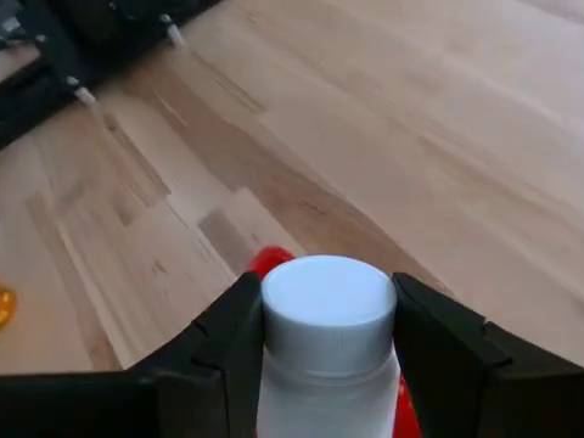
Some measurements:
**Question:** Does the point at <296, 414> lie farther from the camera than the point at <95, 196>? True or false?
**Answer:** false

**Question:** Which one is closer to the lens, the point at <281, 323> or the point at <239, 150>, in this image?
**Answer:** The point at <281, 323>, I think.

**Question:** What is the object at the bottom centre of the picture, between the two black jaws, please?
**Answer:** A white bottle with a ribbed cap

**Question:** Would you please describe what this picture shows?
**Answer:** A black gripper holds a white bottle with a ribbed white cap above a light wooden surface, with something red behind the bottle, a small shiny orange object at the left edge and black equipment at the top left.

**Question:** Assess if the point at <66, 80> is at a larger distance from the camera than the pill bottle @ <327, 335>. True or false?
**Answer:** true

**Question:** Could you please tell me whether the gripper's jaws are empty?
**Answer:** No, they aren't empty.

